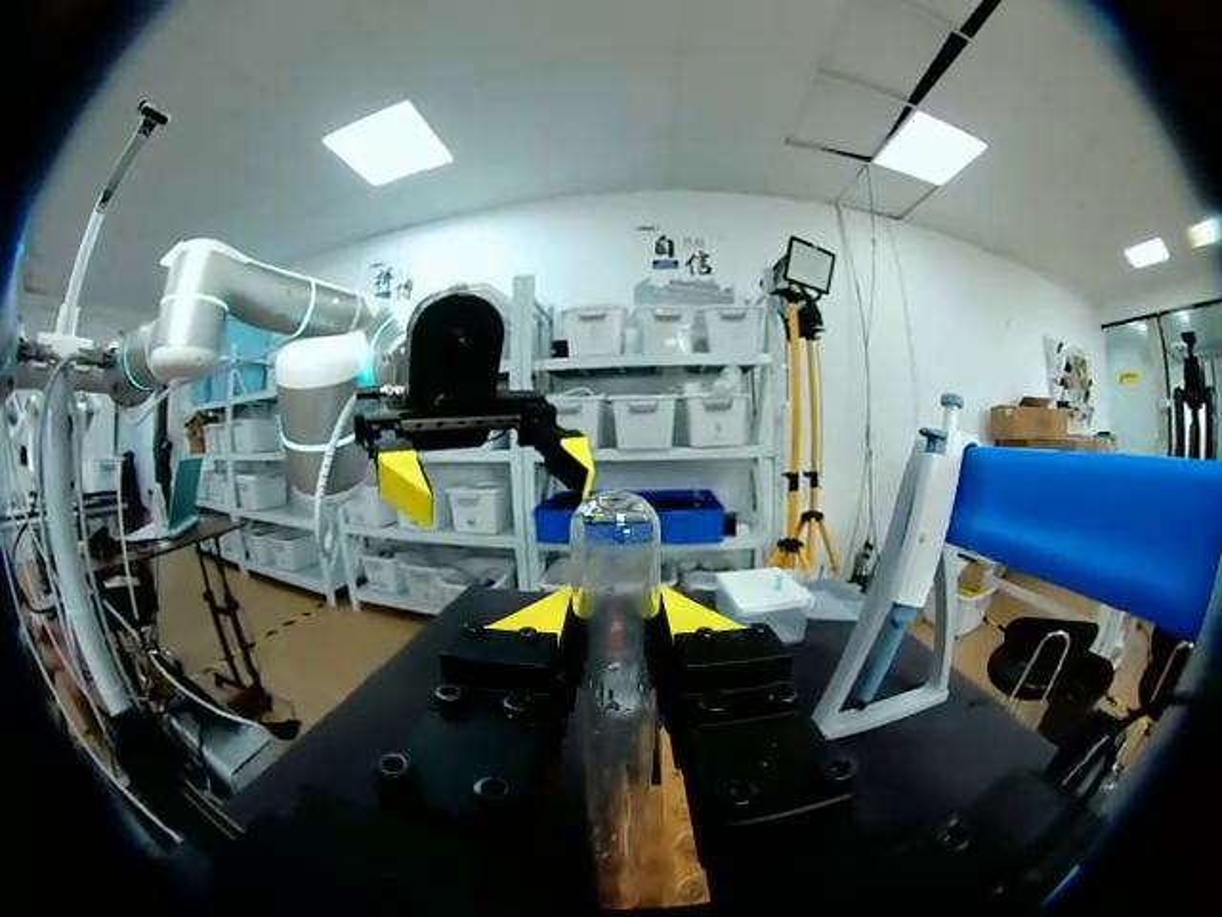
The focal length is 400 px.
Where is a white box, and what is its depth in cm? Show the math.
Pixel: (642, 415)
Endpoints: (615, 422), (673, 422)
Size in pixels = 673 - 615 = 58 px
Physical size ≈ 24.3 cm
Distance = focal length * physical size / size in pixels = 400 * 24.3 / 58 = 167.6 cm
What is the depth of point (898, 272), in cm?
218.4
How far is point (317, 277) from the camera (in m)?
2.458
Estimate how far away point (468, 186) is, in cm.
207.6
